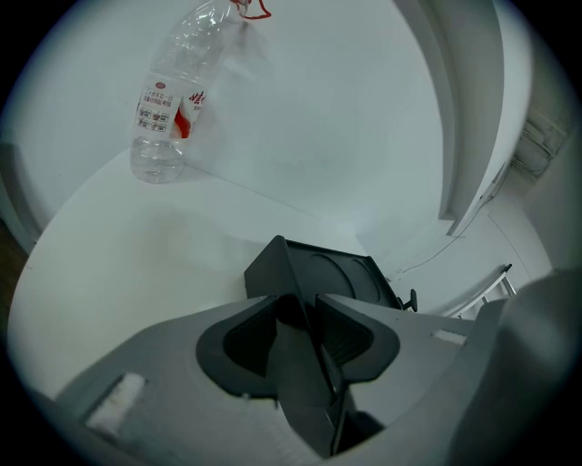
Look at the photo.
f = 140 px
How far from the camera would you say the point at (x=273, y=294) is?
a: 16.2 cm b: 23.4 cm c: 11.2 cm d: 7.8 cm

c

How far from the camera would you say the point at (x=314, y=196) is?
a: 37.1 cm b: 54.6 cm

a

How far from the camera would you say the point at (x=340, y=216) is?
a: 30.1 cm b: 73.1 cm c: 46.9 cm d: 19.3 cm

c

